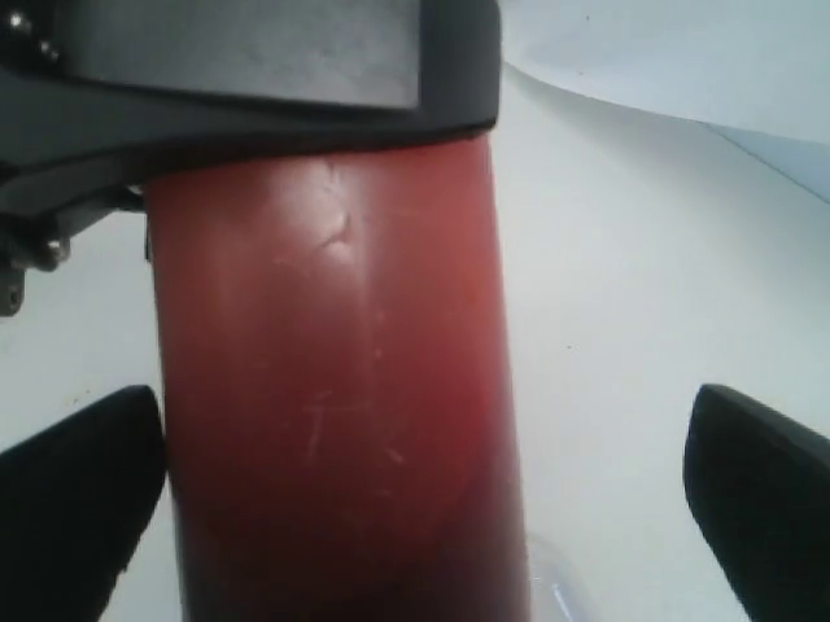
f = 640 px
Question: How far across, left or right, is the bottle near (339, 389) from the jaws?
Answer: 1.2 centimetres to the left.

